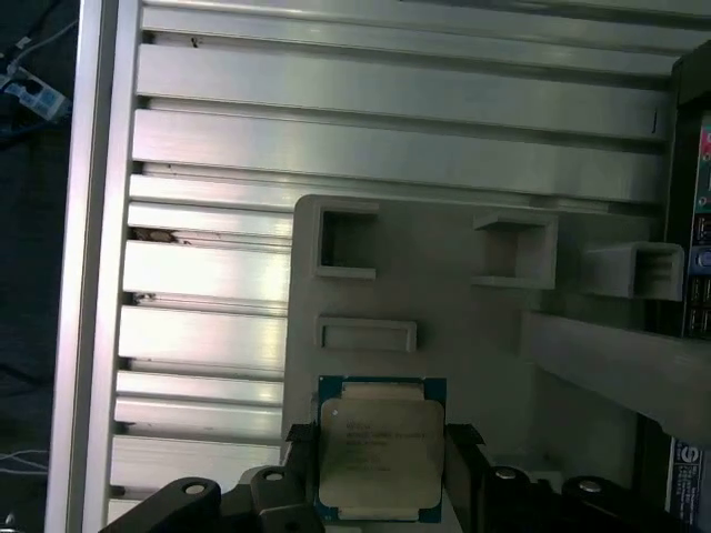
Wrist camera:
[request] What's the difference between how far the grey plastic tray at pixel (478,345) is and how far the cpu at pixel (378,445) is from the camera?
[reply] 120 mm
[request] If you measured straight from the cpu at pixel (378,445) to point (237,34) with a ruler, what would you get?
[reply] 248 mm
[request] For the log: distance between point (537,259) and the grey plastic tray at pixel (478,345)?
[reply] 64 mm
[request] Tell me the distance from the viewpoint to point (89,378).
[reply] 265 mm
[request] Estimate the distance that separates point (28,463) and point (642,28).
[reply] 1438 mm
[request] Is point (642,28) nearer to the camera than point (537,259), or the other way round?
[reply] point (537,259)
